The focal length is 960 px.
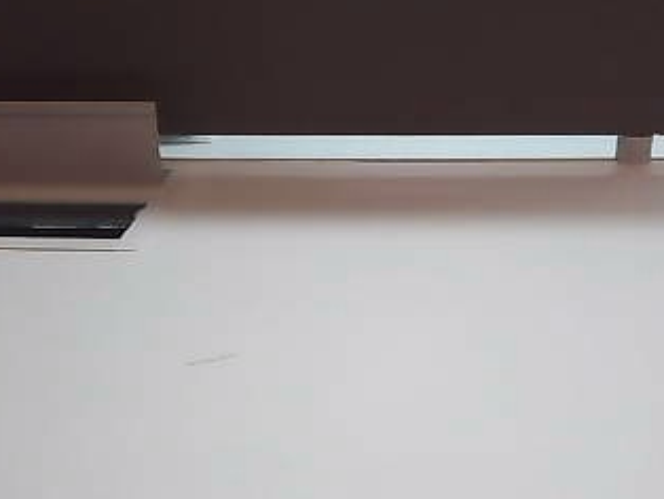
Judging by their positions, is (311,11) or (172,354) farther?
(311,11)

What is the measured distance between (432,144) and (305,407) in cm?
33.9

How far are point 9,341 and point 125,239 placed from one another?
0.409ft

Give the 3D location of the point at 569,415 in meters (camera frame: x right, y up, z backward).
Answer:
(0.099, -0.069, -0.390)

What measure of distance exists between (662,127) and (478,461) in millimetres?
361

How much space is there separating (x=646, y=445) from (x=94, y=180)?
0.427m

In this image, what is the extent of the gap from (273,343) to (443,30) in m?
0.272

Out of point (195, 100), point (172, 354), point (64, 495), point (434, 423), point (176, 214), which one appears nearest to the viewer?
point (64, 495)

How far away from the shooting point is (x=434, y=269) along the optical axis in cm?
52.6

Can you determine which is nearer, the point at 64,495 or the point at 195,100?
the point at 64,495

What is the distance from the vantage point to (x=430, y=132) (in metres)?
0.663

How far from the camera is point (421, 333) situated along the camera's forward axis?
0.462 meters

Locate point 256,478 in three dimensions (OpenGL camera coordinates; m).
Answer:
(-0.029, -0.088, -0.364)

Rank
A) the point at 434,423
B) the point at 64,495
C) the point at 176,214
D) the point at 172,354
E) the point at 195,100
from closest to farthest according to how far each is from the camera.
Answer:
the point at 64,495 → the point at 434,423 → the point at 172,354 → the point at 176,214 → the point at 195,100

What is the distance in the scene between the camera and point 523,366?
427 millimetres

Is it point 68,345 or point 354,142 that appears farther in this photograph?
point 354,142

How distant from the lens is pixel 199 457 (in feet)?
1.245

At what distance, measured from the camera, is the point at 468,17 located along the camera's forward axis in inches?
24.69

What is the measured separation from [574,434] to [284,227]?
10.33 inches

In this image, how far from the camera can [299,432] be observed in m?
0.391

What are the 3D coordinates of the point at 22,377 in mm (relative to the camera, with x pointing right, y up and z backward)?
(-140, -58, -443)

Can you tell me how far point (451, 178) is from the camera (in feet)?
2.141

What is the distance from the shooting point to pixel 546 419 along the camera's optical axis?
0.388 m
